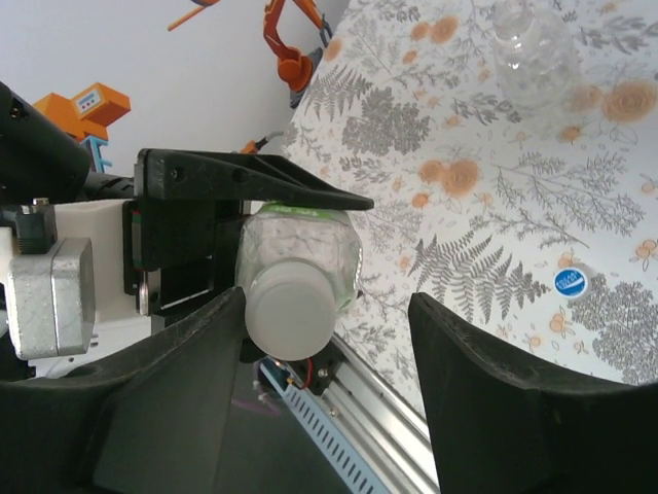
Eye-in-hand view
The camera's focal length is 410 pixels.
Operator: If the arm slides the white cap seen at (x=291, y=309) to the left in the image, does that move it away from or toward the blue cap seen at (x=570, y=284)?
A) toward
B) away from
Robot: B) away from
Operator: In a horizontally flipped copy of this photo, which side would the white cap seen at (x=291, y=309) be on compared with the blue cap seen at (x=570, y=284), right or left?
A) left
B) right
Robot: B) right
Operator: Dragging both straight at the camera, does the white cap seen at (x=291, y=309) reach it before the blue cap seen at (x=570, y=284)?
A) no
B) yes
Robot: B) yes
